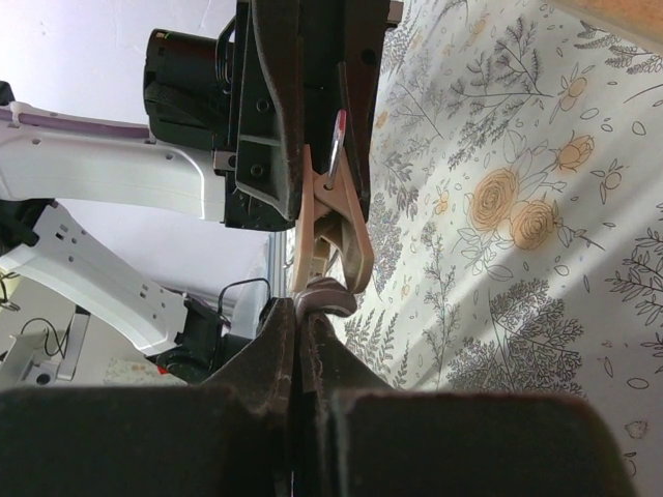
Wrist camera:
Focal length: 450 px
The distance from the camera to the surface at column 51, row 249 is 387 mm.
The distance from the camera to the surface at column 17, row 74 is 595 mm.
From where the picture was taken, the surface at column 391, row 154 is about 432 mm away.
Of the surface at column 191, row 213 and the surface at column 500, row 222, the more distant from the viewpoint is the surface at column 191, row 213.
